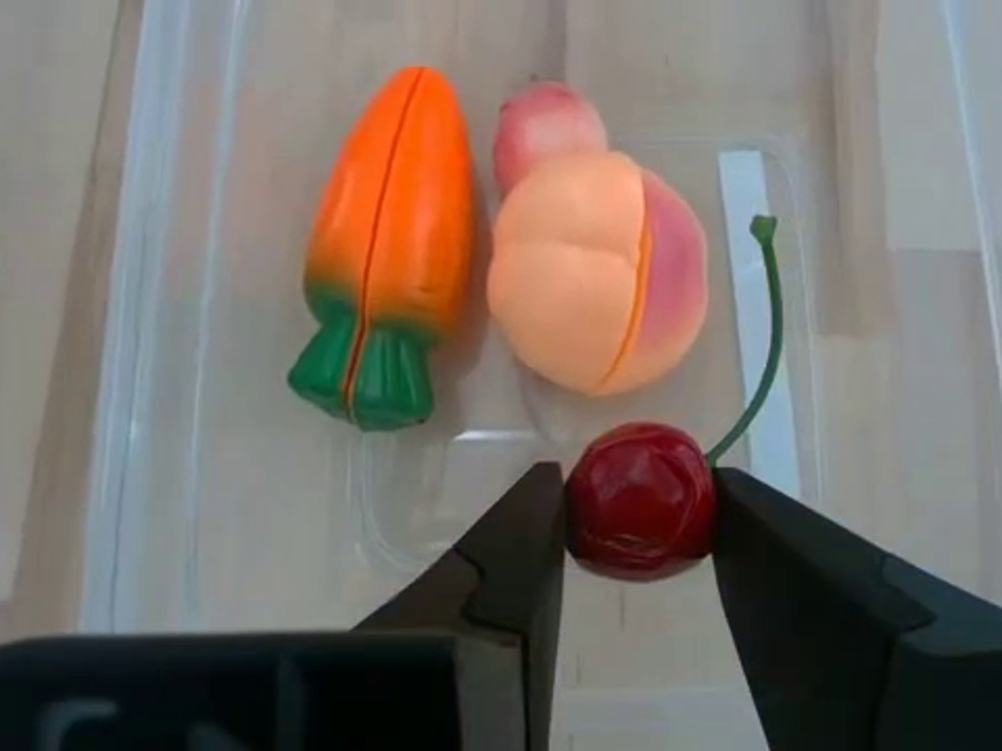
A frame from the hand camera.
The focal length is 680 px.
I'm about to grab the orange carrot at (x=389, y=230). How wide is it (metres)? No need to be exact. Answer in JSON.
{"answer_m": 0.04}
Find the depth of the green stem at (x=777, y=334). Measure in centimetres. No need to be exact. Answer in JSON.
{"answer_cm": 18}
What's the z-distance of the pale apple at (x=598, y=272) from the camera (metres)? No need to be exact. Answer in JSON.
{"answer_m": 0.14}
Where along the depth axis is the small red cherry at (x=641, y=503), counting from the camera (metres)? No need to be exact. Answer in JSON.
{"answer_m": 0.10}
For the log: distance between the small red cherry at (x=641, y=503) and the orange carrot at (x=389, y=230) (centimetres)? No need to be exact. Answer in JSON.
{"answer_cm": 9}
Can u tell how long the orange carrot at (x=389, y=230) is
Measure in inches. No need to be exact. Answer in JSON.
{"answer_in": 4}
